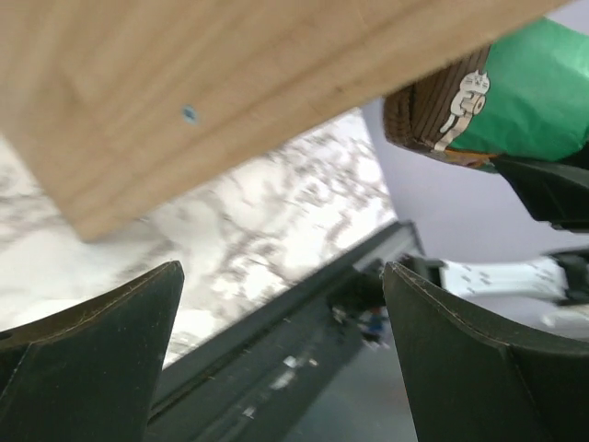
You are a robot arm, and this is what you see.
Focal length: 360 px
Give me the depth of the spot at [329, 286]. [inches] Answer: 23.1
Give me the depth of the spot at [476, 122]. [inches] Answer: 9.2
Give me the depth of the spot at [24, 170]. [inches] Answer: 11.8
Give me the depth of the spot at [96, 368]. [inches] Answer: 3.4
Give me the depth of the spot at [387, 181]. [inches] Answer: 34.7
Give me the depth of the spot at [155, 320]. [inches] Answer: 4.8
